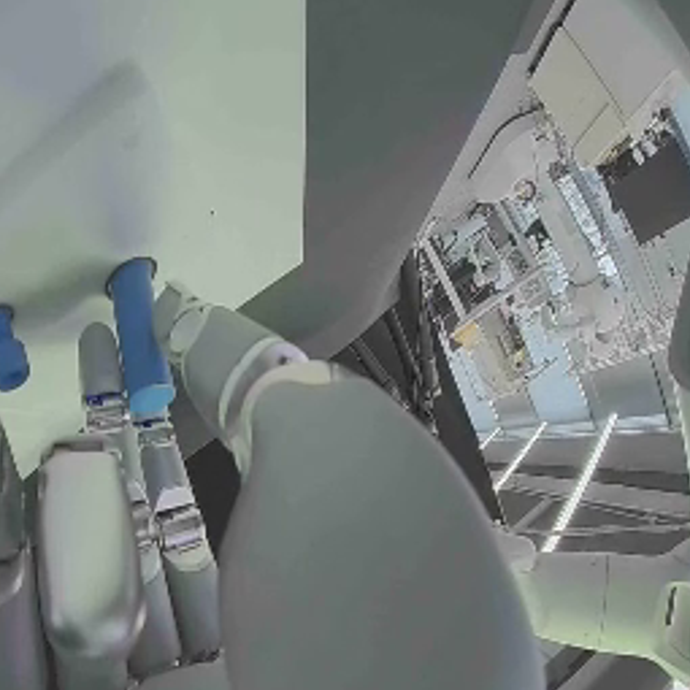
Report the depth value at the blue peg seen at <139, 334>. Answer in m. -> 0.110 metres
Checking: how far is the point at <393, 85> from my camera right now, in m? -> 0.154 metres
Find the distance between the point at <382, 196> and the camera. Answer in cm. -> 24.5 centimetres
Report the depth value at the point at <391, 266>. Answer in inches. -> 16.4 inches
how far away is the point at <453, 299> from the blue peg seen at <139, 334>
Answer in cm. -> 306.9 centimetres
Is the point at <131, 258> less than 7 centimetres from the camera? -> nope
